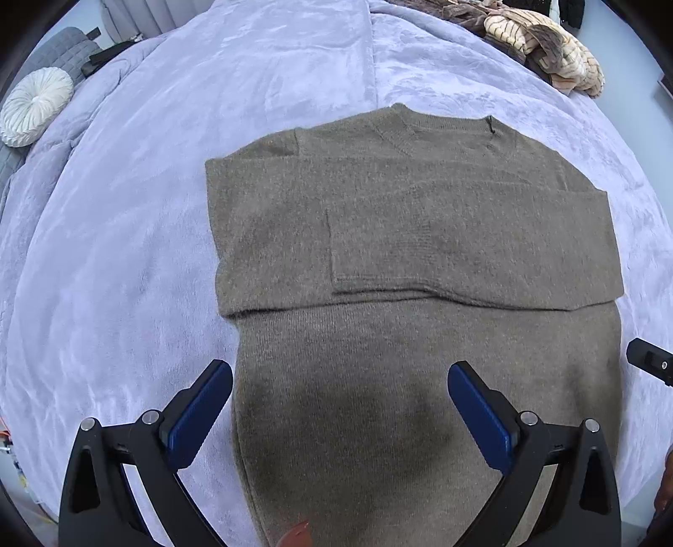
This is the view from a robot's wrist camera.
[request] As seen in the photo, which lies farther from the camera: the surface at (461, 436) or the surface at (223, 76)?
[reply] Farther: the surface at (223, 76)
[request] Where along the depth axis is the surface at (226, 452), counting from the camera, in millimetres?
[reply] Around 148 millimetres.
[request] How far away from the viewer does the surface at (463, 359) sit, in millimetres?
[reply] 166 millimetres or so.
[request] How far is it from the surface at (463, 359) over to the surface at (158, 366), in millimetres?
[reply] About 235 millimetres apart.
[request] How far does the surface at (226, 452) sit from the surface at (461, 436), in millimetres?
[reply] Best guess: 173 millimetres.
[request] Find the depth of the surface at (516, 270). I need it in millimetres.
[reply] 180 millimetres or so.
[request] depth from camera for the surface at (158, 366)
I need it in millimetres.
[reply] Its depth is about 164 millimetres.
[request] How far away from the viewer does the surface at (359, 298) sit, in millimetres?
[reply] 177 millimetres, roughly.
